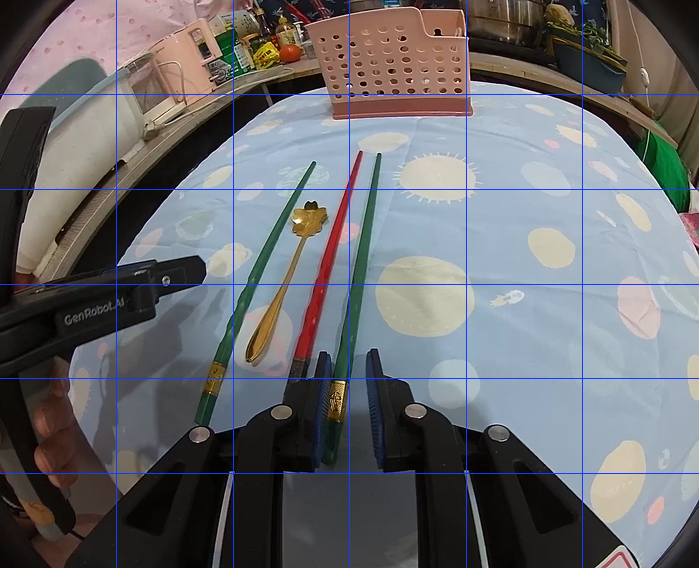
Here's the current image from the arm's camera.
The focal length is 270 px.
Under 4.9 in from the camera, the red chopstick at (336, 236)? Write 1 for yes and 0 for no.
0
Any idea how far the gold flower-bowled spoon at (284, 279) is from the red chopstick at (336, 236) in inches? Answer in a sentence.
A string stretched from the gold flower-bowled spoon at (284, 279) to the red chopstick at (336, 236) would measure 1.8 in.
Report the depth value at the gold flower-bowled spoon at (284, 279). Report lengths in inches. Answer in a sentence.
The gold flower-bowled spoon at (284, 279) sits 6.6 in from the camera.
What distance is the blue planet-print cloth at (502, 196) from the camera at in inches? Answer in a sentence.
Looking through the camera, the blue planet-print cloth at (502, 196) is about 6.6 in away.
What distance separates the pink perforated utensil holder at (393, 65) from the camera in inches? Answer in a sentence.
In this image, the depth of the pink perforated utensil holder at (393, 65) is roughly 8.8 in.
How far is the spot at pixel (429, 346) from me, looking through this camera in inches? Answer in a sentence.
Measured from the camera, the spot at pixel (429, 346) is 5.0 in away.
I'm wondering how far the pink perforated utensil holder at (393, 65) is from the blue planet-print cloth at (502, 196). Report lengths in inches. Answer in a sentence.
The straight-line distance between the blue planet-print cloth at (502, 196) and the pink perforated utensil holder at (393, 65) is 8.2 in.
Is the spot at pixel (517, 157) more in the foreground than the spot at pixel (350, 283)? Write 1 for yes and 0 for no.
0
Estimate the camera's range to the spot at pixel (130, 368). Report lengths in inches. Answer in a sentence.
The z-distance from the camera to the spot at pixel (130, 368) is 6.2 in.
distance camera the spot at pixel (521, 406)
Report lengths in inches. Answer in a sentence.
From where the picture was taken, the spot at pixel (521, 406) is about 3.9 in away.
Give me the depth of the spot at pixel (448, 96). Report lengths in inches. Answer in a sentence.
The spot at pixel (448, 96) lies at roughly 9.6 in from the camera.
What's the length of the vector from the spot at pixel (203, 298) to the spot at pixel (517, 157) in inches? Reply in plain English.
Straight-line distance, the spot at pixel (203, 298) to the spot at pixel (517, 157): 11.3 in.
